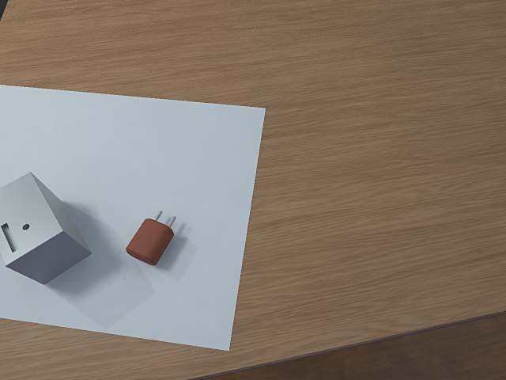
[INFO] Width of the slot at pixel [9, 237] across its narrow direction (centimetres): 0.6
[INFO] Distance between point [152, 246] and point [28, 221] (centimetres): 12.4
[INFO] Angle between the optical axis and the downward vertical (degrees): 31
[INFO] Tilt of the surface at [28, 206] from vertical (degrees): 90
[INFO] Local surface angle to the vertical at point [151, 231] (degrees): 90
